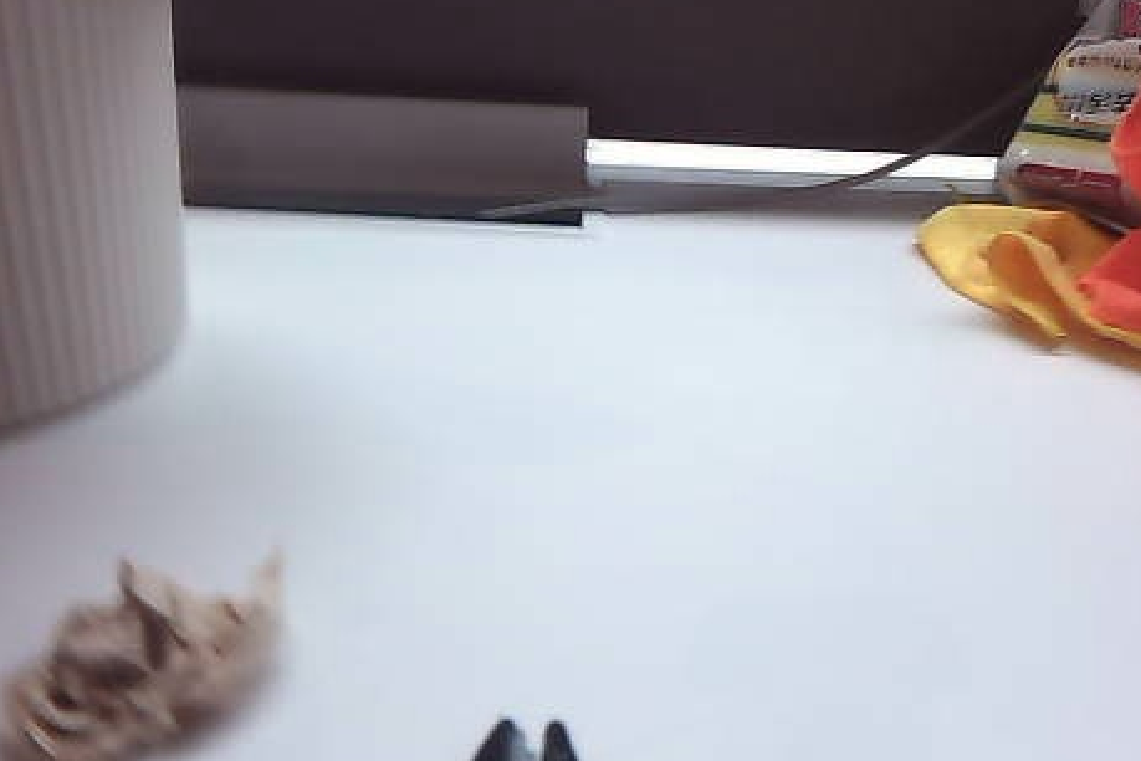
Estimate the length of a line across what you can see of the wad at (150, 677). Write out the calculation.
True size: about 5.0 cm
Edges: (100, 599), (190, 739)
Size in pixels = sqrt((190 - 100)^2 + (739 - 599)^2) = 166 px
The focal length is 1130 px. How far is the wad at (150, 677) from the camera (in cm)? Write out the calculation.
Distance = focal length * true size / size in pixels = 1130 * 5.0 / 166 = 34.0 cm
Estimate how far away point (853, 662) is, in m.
0.363
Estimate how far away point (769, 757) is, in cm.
32.5
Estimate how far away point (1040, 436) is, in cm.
50.0
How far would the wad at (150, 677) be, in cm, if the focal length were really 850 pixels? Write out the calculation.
Distance = focal length * true size / size in pixels = 850 * 5.0 / 166 = 25.6 cm
